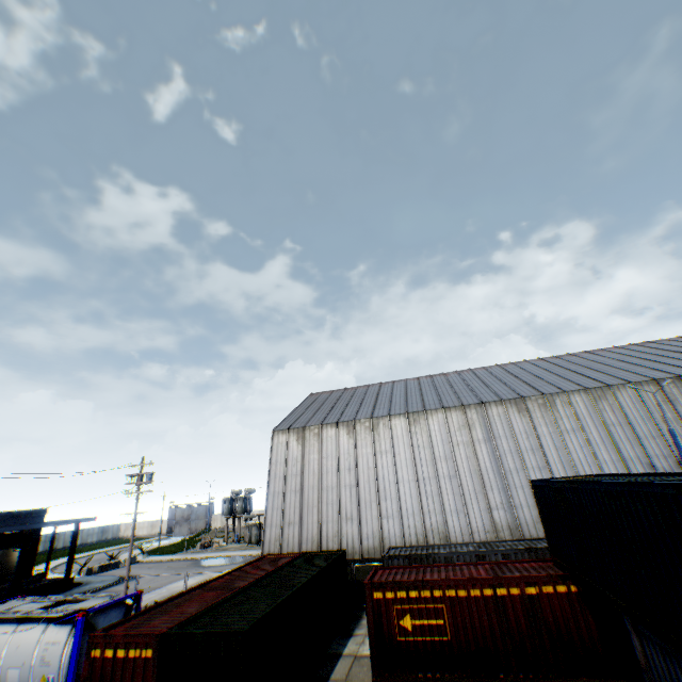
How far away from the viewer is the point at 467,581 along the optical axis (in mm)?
12477

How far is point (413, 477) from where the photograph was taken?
24.5 m

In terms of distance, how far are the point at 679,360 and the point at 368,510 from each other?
88.7 ft

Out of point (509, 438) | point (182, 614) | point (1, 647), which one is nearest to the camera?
point (182, 614)

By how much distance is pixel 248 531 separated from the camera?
47.8m

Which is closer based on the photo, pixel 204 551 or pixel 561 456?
pixel 561 456

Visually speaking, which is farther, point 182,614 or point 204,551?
point 204,551

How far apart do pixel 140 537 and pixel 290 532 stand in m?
71.3

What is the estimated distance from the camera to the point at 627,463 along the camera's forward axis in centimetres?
2164

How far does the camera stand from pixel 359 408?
31.2 m

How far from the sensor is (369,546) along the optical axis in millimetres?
22812

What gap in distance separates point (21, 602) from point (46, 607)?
2117 mm

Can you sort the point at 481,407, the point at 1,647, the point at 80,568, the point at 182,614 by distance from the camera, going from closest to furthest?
the point at 182,614
the point at 1,647
the point at 481,407
the point at 80,568

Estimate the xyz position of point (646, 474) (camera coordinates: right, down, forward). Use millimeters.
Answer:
(9471, 4149, 10578)

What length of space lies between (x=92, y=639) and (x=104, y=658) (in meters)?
0.70

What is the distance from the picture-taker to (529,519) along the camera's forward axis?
70.0ft

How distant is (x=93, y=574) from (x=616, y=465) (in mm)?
52147

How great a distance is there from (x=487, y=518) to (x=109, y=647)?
66.4 ft

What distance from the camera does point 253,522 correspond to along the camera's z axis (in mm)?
48188

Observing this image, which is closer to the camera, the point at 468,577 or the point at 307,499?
the point at 468,577

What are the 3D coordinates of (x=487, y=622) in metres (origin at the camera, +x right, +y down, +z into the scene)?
(5.12, 9.85, 11.92)

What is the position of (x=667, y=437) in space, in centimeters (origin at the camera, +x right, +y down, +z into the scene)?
(2091, 617, 2183)

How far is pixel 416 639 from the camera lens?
40.2 feet
